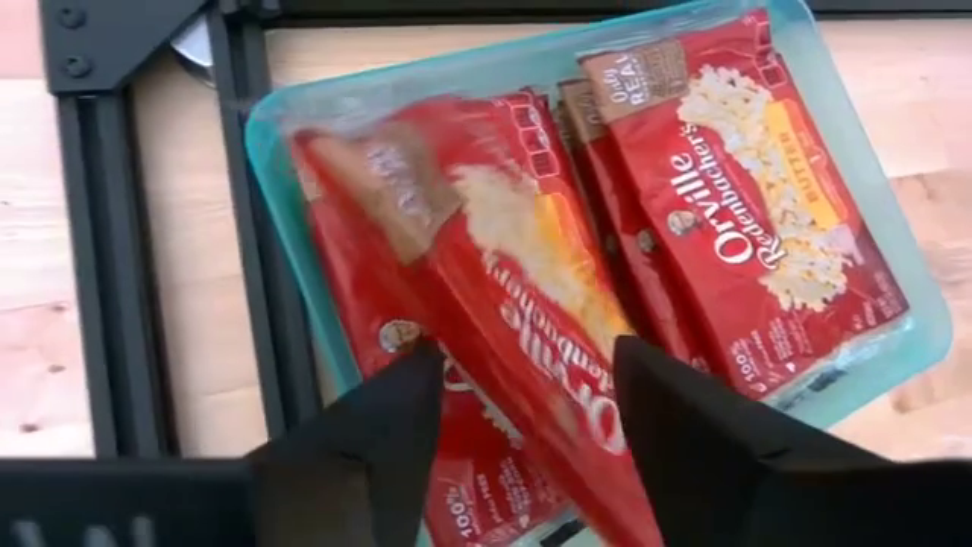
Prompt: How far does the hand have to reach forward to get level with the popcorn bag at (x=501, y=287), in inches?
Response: 2.1 in

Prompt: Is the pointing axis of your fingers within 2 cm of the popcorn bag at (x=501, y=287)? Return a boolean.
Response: true

